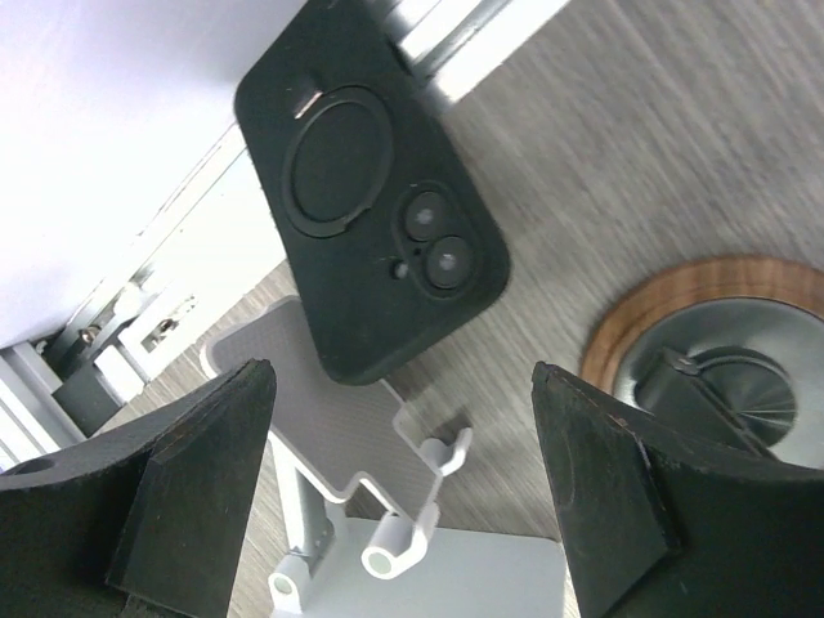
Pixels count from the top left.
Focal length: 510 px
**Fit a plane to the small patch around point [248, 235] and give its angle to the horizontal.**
Approx. 36°.

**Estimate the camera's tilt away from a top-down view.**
Approx. 27°.

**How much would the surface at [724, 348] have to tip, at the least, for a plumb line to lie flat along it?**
Approx. 79°.

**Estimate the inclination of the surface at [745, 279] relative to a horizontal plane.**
Approx. 18°.

